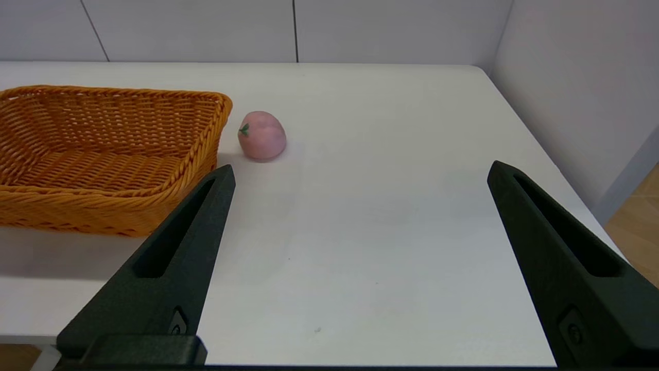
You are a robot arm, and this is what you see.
### Set the gripper width for the pink peach near (x=261, y=134): how wide is it? No need to be exact. Answer in a sentence.
I'd put it at 6 cm.

### I'd like the distance from the camera to the pink peach near (x=261, y=134). No need to be exact. Tell me briefly.
Approximately 40 cm.

